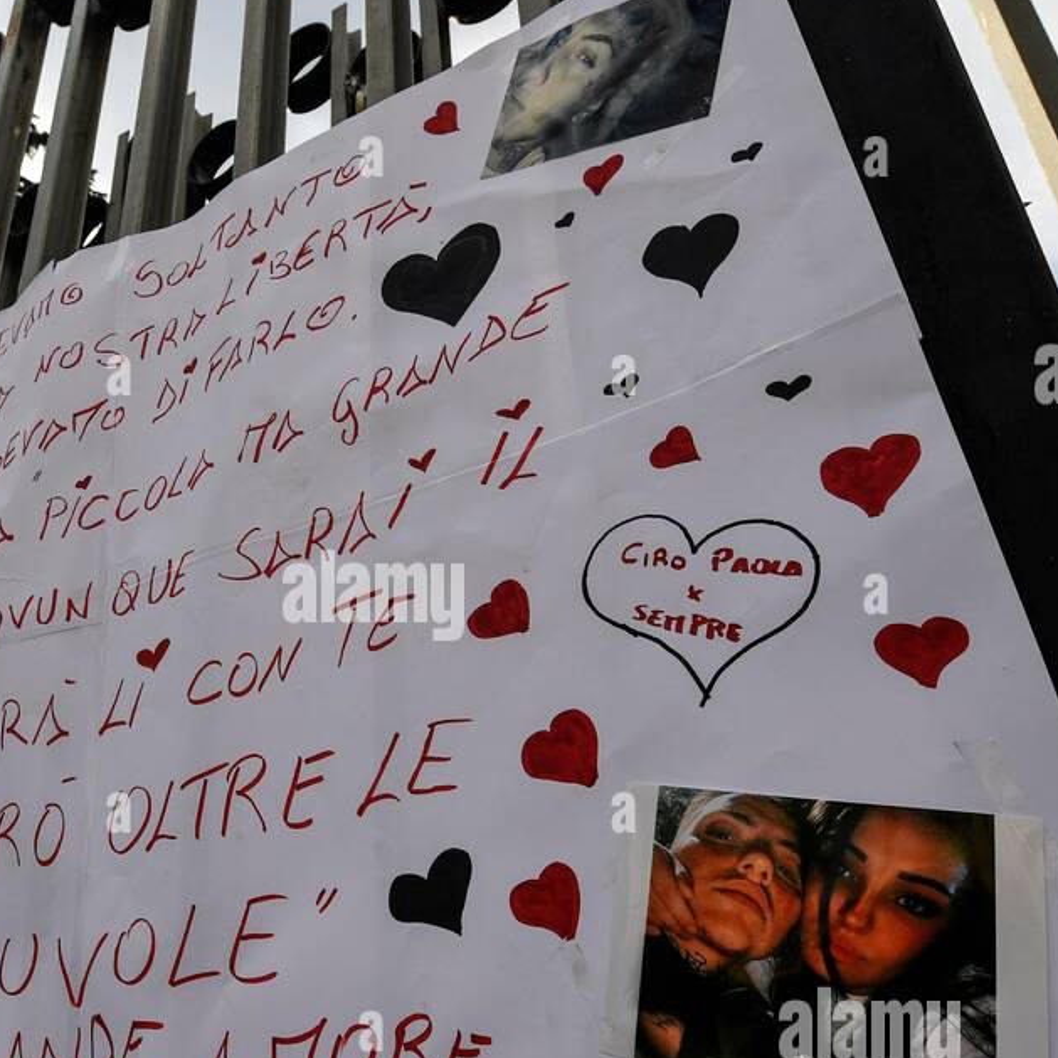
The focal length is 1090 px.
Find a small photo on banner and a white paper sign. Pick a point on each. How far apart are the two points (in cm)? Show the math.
Small photo on banner: at (831, 961), depth ≈ 52.4 cm
White paper sign: at (429, 705), depth ≈ 66.8 cm
Difference in the image plane ≈ 22.1 cm
Depth difference = 66.8 - 52.4 = 14.4 cm
Total distance = √(difference in the image plane² + depth difference²) = √(22.1² + 14.4²) = 26.4 cm
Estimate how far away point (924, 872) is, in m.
0.512
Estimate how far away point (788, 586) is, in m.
0.575
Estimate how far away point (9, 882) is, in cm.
82.3
